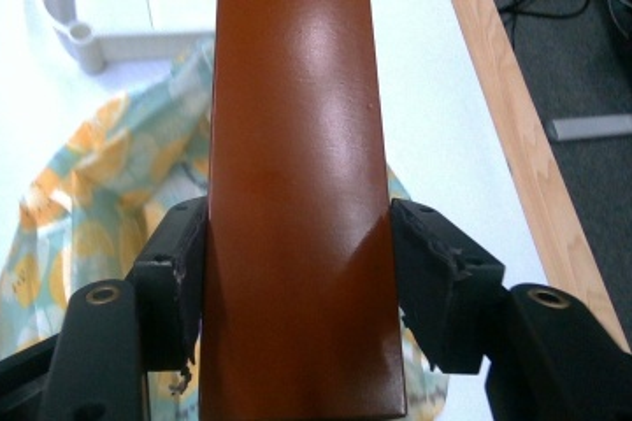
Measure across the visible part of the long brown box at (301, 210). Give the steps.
Real span ≈ 4.3 cm
Opposite edges: (209, 210), (387, 210)
Span in the image = 387 - 209 = 178 px
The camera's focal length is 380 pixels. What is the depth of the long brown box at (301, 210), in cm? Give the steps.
Distance from the camera = focal length × real span / span in the image = 380 × 4.3 / 178 = 9.2 cm
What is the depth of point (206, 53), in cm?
19.9
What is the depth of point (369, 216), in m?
0.092
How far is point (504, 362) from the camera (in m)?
0.068
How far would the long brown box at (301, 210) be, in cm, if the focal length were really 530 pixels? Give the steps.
Distance from the camera = focal length × real span / span in the image = 530 × 4.3 / 178 = 12.8 cm
